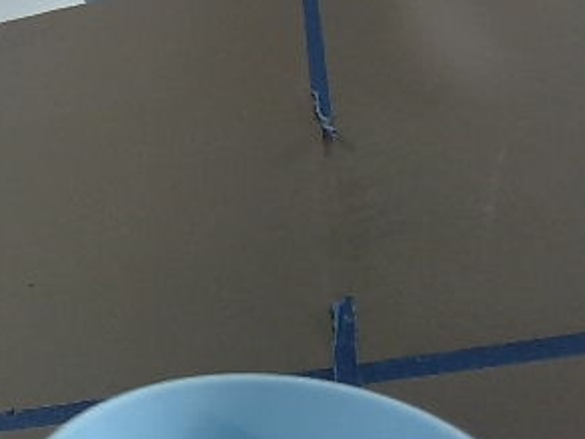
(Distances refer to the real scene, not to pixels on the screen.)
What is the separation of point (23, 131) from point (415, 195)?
0.252 metres

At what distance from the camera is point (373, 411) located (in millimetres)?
170

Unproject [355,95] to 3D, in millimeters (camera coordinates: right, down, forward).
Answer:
(33, -65, 495)

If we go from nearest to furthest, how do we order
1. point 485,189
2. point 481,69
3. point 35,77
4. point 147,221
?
1. point 485,189
2. point 147,221
3. point 481,69
4. point 35,77

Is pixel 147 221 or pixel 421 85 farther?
pixel 421 85

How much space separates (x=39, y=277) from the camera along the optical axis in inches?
16.87

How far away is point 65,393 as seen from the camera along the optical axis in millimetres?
365

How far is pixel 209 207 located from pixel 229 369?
107mm

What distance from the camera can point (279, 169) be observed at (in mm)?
457

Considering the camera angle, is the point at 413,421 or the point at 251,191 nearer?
the point at 413,421

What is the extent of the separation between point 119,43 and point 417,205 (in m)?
0.281

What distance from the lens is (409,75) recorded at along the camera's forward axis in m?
0.499

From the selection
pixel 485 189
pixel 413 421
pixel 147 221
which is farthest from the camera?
pixel 147 221

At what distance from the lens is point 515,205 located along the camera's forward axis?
1.314ft

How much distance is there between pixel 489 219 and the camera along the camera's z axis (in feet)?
1.302

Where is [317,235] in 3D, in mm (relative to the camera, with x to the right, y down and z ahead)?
(11, 7, 411)

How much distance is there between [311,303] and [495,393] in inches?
3.31

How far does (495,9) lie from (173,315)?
0.270 m

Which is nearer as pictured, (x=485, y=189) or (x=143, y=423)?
(x=143, y=423)

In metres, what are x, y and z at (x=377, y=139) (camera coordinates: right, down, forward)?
(0.041, -0.039, 0.459)

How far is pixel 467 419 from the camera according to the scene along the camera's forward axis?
1.051ft

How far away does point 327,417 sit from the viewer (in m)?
0.172

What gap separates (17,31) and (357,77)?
0.950ft
